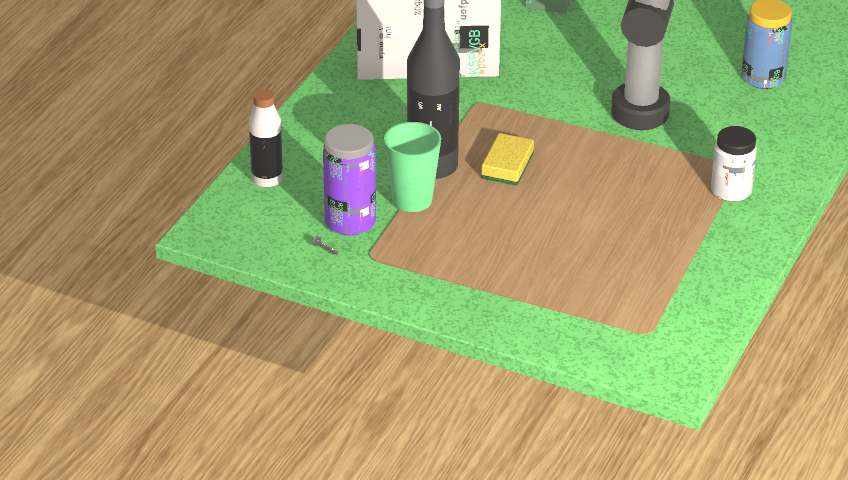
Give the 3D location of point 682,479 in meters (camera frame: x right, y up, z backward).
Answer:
(0.466, -0.432, -4.456)

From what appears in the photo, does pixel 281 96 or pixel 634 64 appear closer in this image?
pixel 634 64

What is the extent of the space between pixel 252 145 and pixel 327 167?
0.166 metres

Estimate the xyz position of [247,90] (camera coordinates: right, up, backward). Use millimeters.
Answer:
(-386, 327, -5400)

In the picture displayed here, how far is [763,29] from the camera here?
3760 mm

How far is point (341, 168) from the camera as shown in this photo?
11.345 feet

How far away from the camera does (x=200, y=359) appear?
470.4 centimetres

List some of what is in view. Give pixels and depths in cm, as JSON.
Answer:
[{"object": "sponge", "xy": [507, 159], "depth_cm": 363.6}, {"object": "jar", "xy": [349, 179], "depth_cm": 346.9}]

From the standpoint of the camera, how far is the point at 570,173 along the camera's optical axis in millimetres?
3652

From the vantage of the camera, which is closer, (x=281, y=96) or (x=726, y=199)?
(x=726, y=199)

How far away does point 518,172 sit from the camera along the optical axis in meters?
3.616

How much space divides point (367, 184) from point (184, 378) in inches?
50.32

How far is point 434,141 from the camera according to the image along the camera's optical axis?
355.5 cm

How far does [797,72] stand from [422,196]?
2.266 ft

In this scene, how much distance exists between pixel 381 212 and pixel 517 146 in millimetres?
237

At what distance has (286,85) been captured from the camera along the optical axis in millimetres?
5416

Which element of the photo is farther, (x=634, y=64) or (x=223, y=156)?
(x=223, y=156)

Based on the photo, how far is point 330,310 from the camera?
3439 mm
